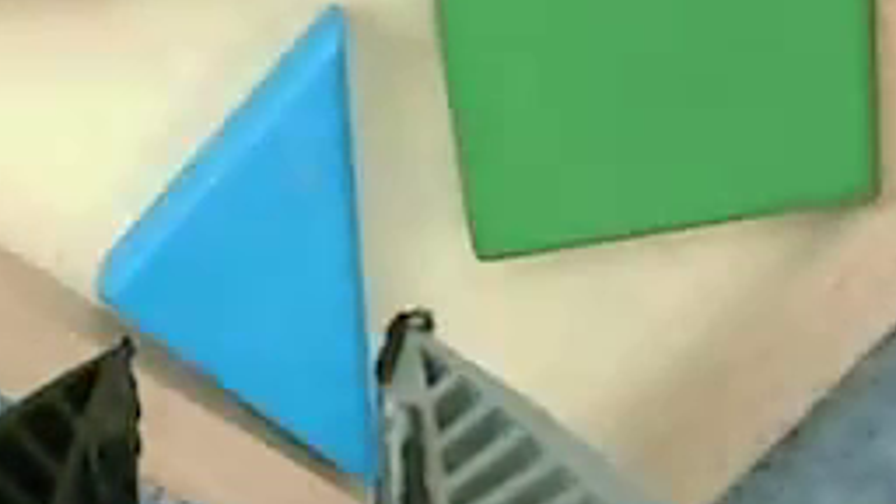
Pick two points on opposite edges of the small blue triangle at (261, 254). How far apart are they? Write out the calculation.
Real size ≈ 2.4 cm
Endpoints: (104, 266), (359, 247)
Size in pixels = √((359 - 104)² + (266 - 247)²) = 256 px
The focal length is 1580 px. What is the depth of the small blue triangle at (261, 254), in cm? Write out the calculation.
Distance from the camera = focal length · real size / size in pixels = 1580 · 2.4 / 256 = 14.8 cm
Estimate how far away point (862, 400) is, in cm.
15.8
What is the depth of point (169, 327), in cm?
14.7
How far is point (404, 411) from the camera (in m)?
0.12
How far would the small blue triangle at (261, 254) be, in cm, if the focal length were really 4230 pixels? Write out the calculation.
Distance from the camera = focal length · real size / size in pixels = 4230 · 2.4 / 256 = 39.7 cm
